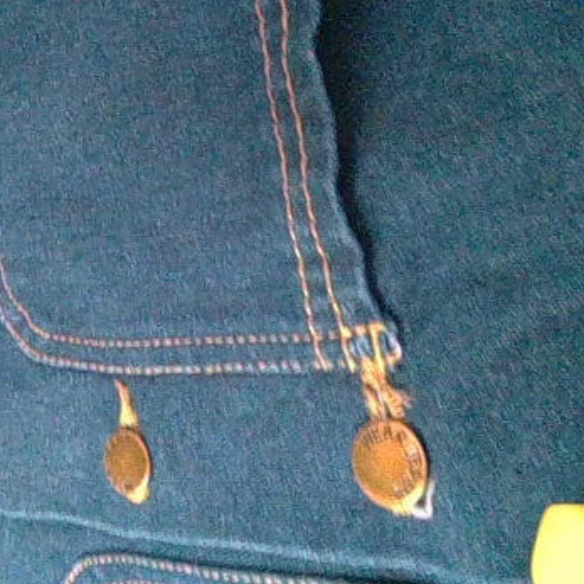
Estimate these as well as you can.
How far must the fingertips go to be at the buttons @ [389, 465]? No need to be exact.
5 cm
